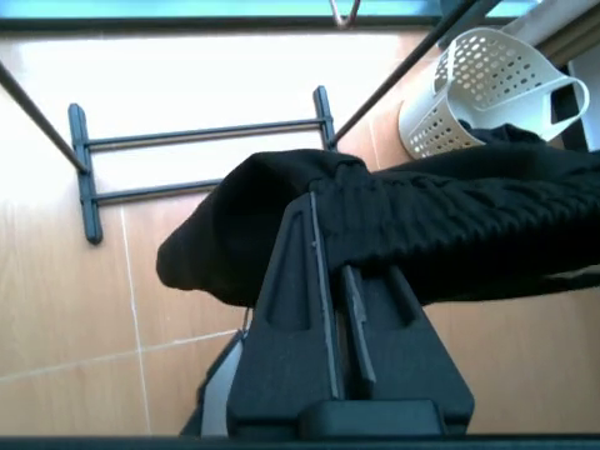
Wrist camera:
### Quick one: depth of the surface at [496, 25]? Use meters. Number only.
1.63

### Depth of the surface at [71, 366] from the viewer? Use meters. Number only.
1.07

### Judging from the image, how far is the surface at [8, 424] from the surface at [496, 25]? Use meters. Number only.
2.10

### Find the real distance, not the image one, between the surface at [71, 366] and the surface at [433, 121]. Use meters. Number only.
1.22

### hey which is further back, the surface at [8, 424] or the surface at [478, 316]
surface at [478, 316]

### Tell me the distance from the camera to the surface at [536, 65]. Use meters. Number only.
1.28

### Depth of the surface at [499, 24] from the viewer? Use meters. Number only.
1.62

